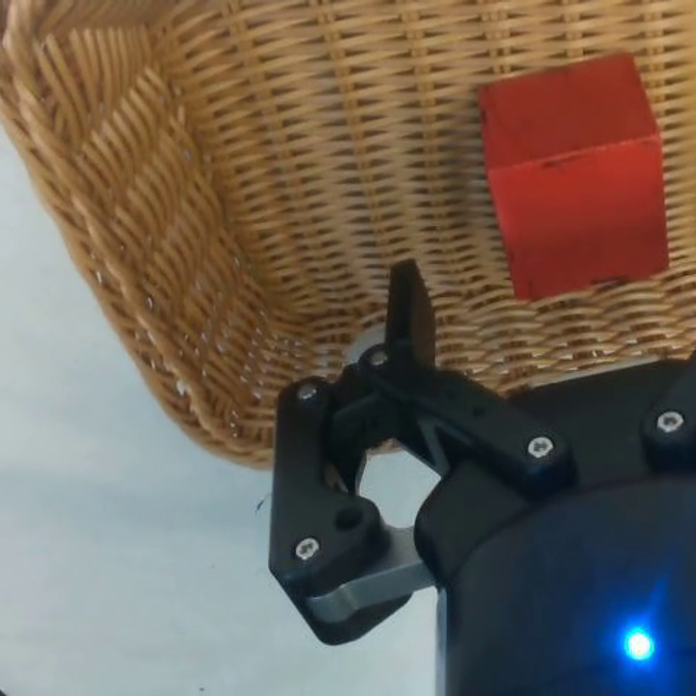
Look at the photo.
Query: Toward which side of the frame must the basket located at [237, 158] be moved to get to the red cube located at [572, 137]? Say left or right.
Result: right
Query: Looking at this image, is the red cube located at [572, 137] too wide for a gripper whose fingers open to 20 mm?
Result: yes
